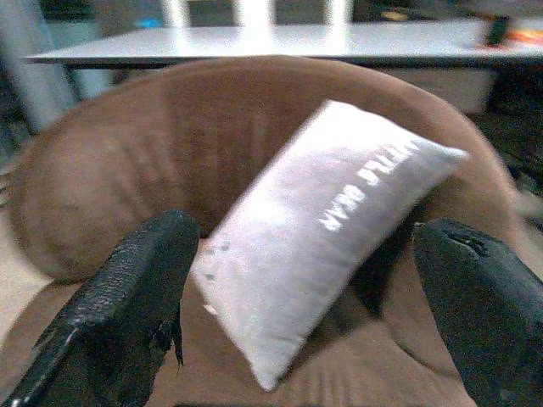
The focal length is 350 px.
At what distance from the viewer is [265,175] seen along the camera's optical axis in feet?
1.851

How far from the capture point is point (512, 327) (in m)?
0.063

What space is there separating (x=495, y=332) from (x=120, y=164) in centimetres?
71.0

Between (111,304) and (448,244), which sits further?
(448,244)

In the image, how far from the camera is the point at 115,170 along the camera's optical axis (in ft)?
2.216

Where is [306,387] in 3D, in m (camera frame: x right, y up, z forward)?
(0.046, -0.251, 0.469)

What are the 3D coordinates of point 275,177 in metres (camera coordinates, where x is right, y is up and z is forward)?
(0.003, 0.041, 0.533)

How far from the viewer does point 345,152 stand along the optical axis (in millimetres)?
477

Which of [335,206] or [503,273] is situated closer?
[503,273]

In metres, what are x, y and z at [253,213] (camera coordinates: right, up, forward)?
(-0.030, -0.014, 0.522)

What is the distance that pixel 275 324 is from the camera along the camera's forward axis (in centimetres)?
46.9

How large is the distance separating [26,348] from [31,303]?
5.21 inches

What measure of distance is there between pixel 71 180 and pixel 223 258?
1.095ft

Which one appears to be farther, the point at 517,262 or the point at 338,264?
the point at 338,264

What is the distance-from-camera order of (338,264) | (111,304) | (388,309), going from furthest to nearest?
(388,309), (338,264), (111,304)

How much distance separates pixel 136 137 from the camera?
2.272 feet

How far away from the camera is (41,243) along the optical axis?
2.031ft

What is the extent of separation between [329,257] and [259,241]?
0.338ft

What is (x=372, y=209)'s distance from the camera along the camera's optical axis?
456mm

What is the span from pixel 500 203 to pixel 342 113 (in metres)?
0.248

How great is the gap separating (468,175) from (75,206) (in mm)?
655

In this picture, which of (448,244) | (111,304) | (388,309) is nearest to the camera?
(111,304)

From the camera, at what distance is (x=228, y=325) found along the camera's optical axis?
512mm
